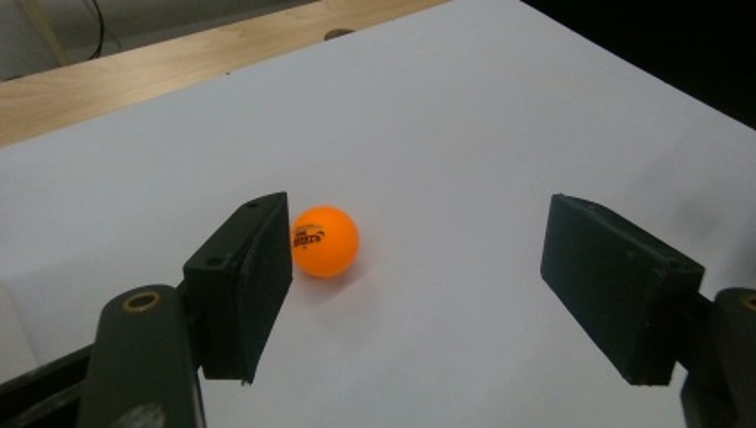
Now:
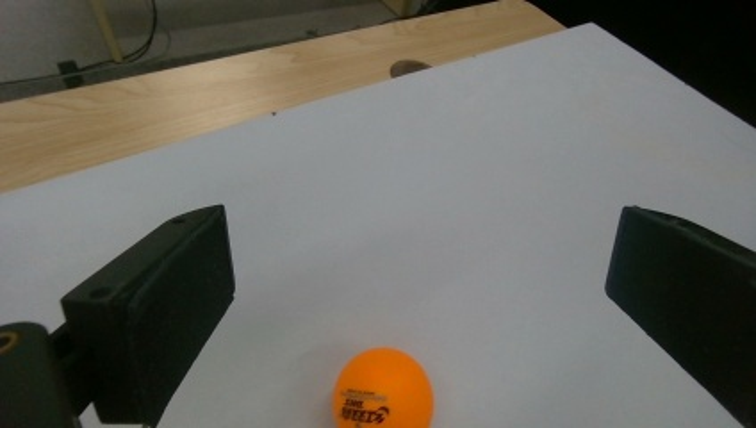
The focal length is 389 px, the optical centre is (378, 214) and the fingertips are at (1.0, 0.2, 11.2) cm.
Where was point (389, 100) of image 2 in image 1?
[325, 58]
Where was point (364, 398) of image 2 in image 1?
[307, 228]
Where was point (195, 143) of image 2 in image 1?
[166, 98]
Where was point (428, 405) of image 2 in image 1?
[355, 239]
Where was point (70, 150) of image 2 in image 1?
[61, 116]
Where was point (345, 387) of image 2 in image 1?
[297, 226]
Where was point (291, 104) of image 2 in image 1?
[242, 65]
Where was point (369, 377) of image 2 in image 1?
[314, 219]
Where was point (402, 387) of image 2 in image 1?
[334, 224]
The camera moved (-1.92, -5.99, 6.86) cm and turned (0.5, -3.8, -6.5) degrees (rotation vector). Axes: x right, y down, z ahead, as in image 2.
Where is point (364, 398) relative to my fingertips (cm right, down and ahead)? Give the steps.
Match in image 1: (307, 228)
Lens distortion: small
Corrected for the turn = (307, 228) rotated by (-0.5, 3.8, 6.5) degrees = (332, 225)
Disparity in y = 225 − 398 = -173 px
Pixels from centre = 225 − 214 = 11 px
Depth = (focal length × move down − pixels from centre × move ahead) / disparity = (389 × (-5.99) − 11 × 6.86) / (-173) = (-2330.11 − 75.46) / (-173) = -2405.57 / (-173) = 13.9 cm
Right of the camera = (x − centre x) × depth / focal length = (364 − 378) × 13.9 / 389 = -0.5 cm
Down from the camera = (y − centre y) × depth / focal length = (398 − 214) × 13.9 / 389 = 6.6 cm
From the fingertips = (right, down, depth) − fingertips = (-0.5, 6.6, 13.9) − (1.0, 0.2, 11.2) = (-1.5, 6.4, 2.7) cm
Between the fingers? no
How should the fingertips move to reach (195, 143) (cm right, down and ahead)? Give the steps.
Match in image 1: (166, 98)
Lens distortion: small
Corrected for the turn = (166, 98) rotated by (-0.5, 3.8, 6.5) degrees = (212, 84)
Disparity in y = 84 − 143 = -59 px
Pixels from centre = 84 − 214 = -130 px
Depth = (focal length × move down − pixels from centre × move ahead) / disparity = (389 × (-5.99) − (-130) × 6.86) / (-59) = (-2330.11 − (-891.8)) / (-59) = -1438.31 / (-59) = 24.4 cm
Right of the camera = (x − centre x) × depth / focal length = (195 − 378) × 24.4 / 389 = -11.5 cm
Down from the camera = (y − centre y) × depth / focal length = (143 − 214) × 24.4 / 389 = -4.5 cm
From the fingertips = (right, down, depth) − fingertips = (-11.5, -4.5, 24.4) − (1.0, 0.2, 11.2) = (-12.5, -4.7, 13.2) cm
Between the fingers? no
